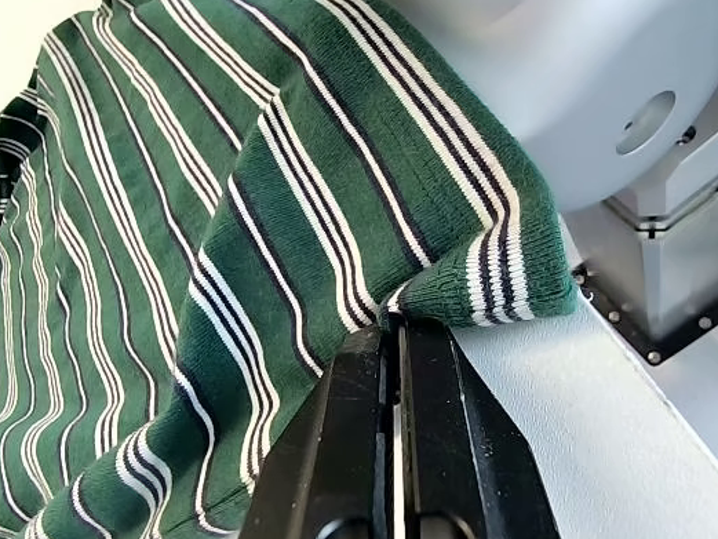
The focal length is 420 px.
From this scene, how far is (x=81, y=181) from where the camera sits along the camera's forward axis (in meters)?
0.234

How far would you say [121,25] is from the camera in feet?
0.818

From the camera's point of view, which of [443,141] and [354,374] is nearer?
[354,374]

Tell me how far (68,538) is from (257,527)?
0.131m

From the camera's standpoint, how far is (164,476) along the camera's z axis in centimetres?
12.3

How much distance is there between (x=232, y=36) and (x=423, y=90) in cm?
10.4

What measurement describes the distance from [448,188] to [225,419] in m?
0.088

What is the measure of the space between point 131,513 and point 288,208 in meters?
0.109

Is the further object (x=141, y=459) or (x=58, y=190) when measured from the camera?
(x=58, y=190)

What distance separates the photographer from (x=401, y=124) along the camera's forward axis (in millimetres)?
106

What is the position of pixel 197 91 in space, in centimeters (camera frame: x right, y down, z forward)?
(-6.6, -7.2, 18.2)

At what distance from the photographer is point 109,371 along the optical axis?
179 millimetres

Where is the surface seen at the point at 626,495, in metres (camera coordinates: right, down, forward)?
(0.055, 0.046, 0.080)

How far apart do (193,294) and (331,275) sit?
4.3 centimetres

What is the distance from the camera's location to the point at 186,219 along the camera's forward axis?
0.167 m

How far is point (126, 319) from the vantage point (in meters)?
0.181

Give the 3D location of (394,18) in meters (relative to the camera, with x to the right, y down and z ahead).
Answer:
(0.010, -0.067, 0.120)

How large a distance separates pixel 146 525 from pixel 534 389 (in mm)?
126

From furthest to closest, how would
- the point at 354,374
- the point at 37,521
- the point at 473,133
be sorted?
the point at 37,521, the point at 473,133, the point at 354,374

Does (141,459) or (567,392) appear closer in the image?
(567,392)

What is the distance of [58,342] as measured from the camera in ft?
0.697

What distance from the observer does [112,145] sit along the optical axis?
0.218m

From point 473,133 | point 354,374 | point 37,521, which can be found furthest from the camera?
point 37,521
